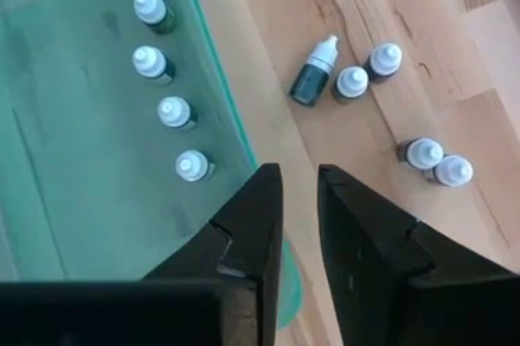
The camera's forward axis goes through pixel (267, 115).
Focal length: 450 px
**If the gripper's fingertips are the origin and the axes are the camera's (x right, y forward, z up), what are the small white-capped bottle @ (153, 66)'s coordinates in metres?**
(-0.077, 0.162, 0.045)

